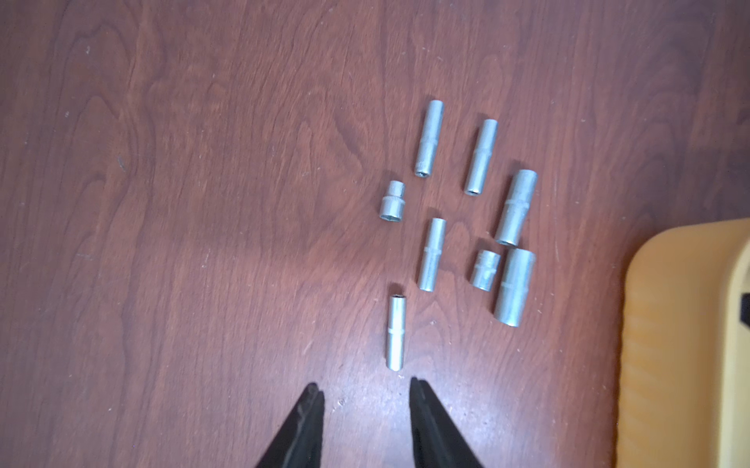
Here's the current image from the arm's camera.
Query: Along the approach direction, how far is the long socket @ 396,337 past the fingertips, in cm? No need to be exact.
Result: Around 7 cm
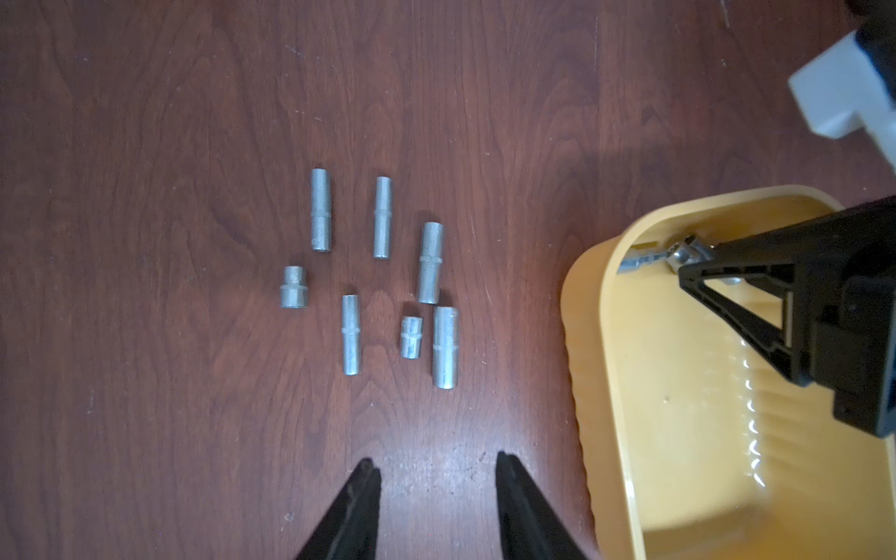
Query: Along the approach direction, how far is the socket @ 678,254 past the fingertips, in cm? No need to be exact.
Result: Around 14 cm
